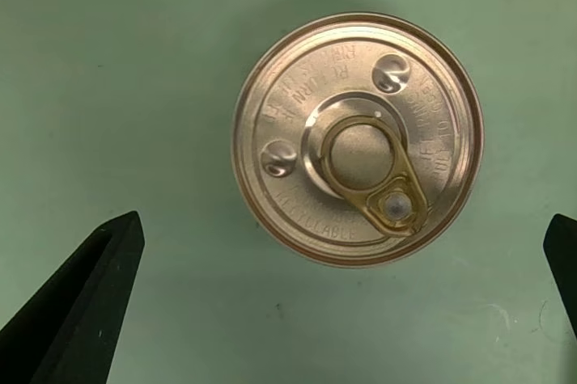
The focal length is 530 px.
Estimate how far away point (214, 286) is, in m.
0.198
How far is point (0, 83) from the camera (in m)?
0.187
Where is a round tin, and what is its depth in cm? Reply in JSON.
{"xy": [358, 116], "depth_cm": 14.4}
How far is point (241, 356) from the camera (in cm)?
20.3
